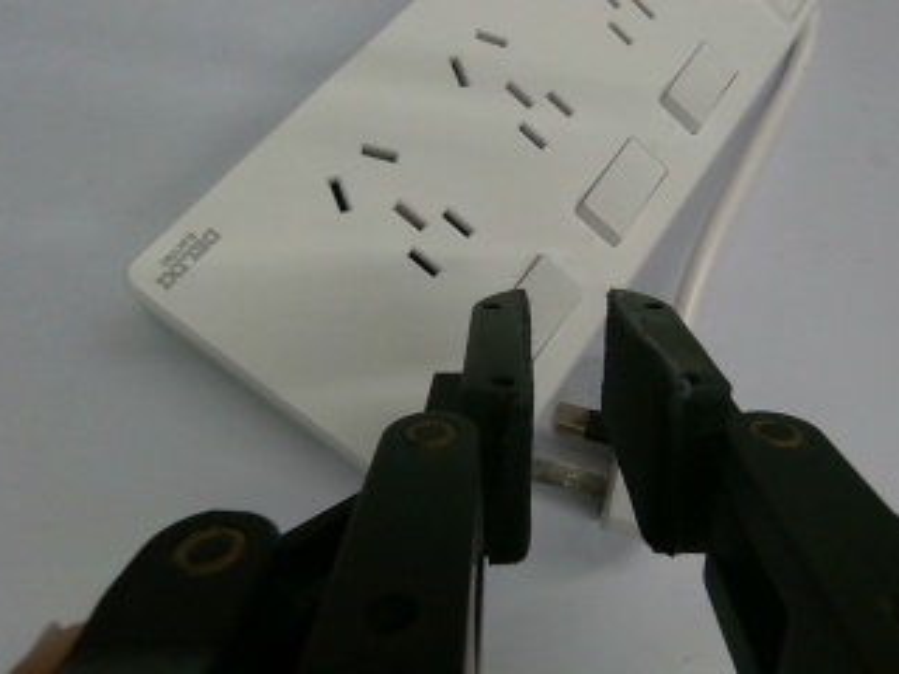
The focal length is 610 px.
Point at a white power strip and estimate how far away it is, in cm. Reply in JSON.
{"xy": [490, 164], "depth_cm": 14.6}
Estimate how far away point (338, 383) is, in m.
0.125
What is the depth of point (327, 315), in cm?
12.7
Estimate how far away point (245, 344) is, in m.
0.120
